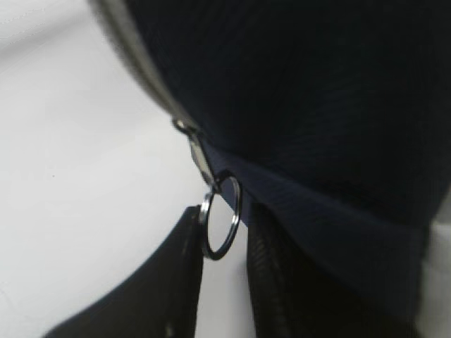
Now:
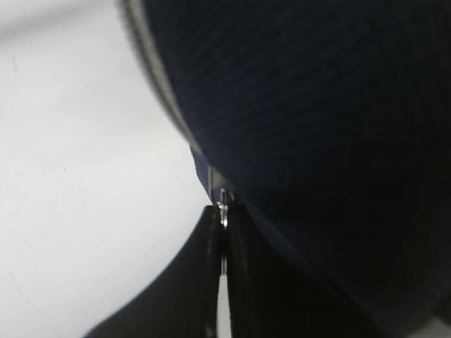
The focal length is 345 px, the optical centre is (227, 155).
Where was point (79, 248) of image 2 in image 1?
[78, 251]
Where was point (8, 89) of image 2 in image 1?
out of view
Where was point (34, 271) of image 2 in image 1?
[31, 280]
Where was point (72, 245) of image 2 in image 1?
[71, 248]
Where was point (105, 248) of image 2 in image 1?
[106, 247]
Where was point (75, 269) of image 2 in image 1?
[75, 272]
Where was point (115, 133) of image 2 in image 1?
[107, 135]
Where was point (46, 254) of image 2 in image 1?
[42, 261]
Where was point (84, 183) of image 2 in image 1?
[79, 186]
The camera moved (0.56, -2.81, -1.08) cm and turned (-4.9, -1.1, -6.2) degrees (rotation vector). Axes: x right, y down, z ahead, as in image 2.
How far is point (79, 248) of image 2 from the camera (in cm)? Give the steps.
In image 1: (78, 251)
Lens distortion: small
Without the rotation = (78, 251) rotated by (4.9, 1.1, 6.2) degrees = (81, 204)
Parallax in y = 204 - 248 = -44 px
Pixels from centre = 204 - 155 = 49 px
Depth = (focal length * move down - pixels from centre * move ahead) / parallax = (345 * (-2.81) - 49 * (-1.08)) / (-44) = (-969.45 - (-52.92)) / (-44) = -916.53 / (-44) = 20.8 cm
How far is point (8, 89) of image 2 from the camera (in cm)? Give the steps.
In image 1: out of view, so can't triangulate
Estimated depth ~ 30.6 cm
